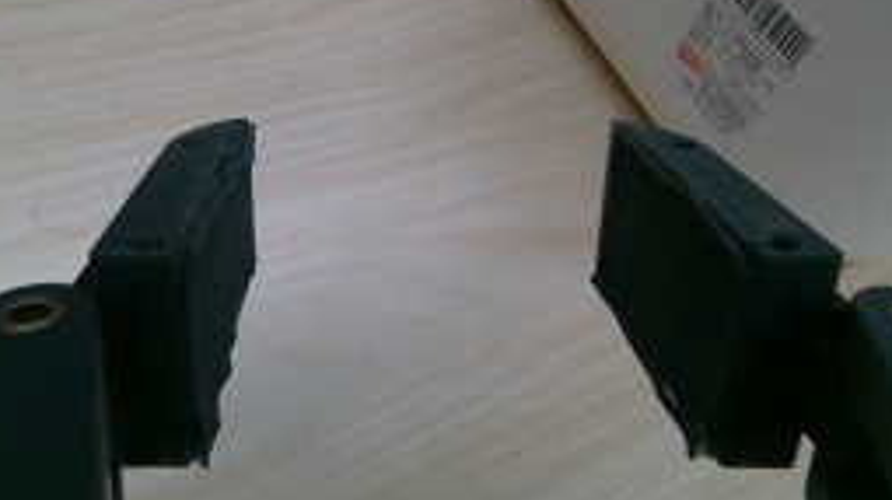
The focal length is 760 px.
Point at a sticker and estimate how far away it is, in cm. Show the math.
Position in the image: (746, 47)
Edge pixels: (697, 15), (779, 97)
Size in the image = sqrt((779 - 697)**2 + (97 - 15)**2) = 116 px
True size ~ 2.7 cm
Depth = focal length * true size / size in the image = 760 * 2.7 / 116 = 17.7 cm
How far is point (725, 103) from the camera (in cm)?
17.8
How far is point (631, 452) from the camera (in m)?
0.163
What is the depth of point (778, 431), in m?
0.078
